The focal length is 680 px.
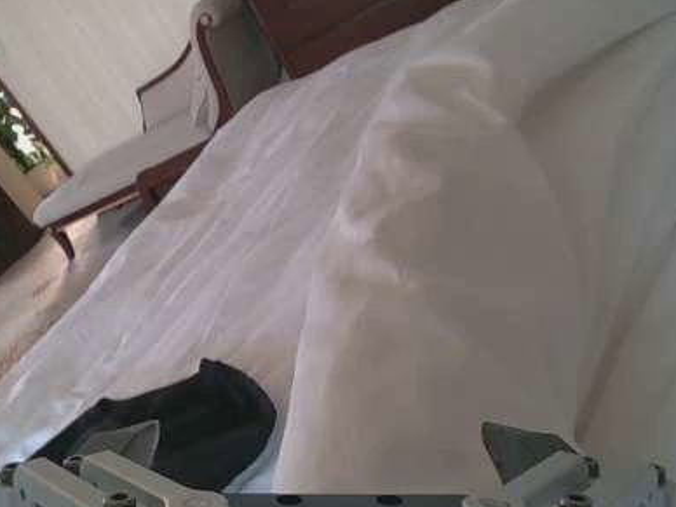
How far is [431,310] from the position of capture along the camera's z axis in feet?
0.89

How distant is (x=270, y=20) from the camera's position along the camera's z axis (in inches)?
130.86

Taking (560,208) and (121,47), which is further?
(121,47)

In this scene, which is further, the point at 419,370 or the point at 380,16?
the point at 380,16

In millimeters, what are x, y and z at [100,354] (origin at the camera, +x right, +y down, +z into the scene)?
(-369, 157, 1033)

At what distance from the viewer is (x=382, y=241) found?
31.4 cm

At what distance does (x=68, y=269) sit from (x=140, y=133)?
100.0cm

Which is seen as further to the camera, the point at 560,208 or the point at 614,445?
the point at 560,208

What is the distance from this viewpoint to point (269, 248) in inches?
39.51

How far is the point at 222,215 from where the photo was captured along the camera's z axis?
4.114 feet

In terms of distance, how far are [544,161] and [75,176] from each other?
171.15 inches

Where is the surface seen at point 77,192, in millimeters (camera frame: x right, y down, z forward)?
(-1552, -365, 3987)

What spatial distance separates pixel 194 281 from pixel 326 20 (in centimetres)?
248.7

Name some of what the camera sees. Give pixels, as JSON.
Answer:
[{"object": "shirt", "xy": [159, 432]}]

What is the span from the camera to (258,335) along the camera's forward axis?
0.82m

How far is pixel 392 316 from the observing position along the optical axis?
271mm

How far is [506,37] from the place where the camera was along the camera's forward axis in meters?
0.49

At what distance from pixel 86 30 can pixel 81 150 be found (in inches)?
33.74
